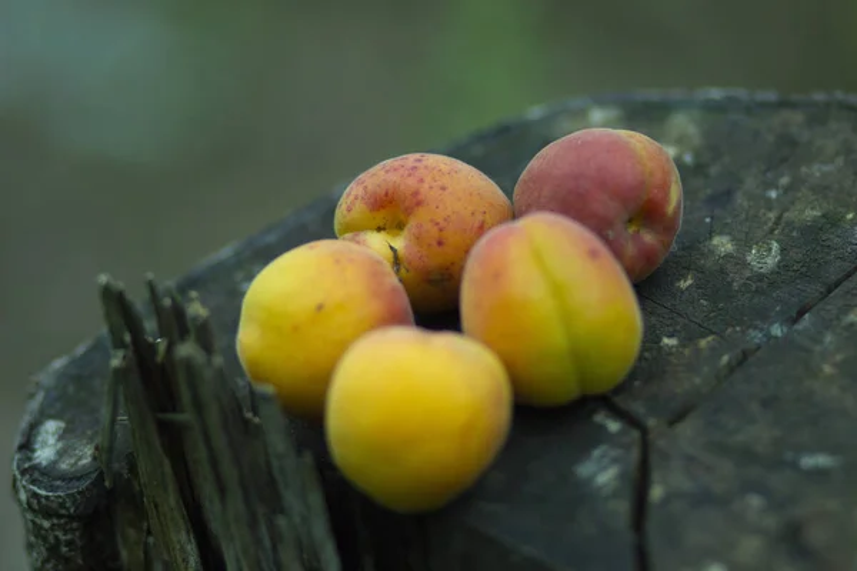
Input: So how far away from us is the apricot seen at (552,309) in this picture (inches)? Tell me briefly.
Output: 13.1 in, roughly.
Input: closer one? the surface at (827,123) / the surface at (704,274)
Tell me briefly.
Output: The surface at (704,274), it seems.
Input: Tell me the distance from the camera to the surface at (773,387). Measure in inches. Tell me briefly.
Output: Looks like 13.8 in.
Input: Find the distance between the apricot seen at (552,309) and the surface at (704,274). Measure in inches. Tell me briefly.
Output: Roughly 3.4 in in a straight line.
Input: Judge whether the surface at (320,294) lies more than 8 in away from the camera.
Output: Yes.
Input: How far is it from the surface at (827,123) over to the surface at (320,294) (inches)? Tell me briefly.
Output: Straight line: 8.8 in.
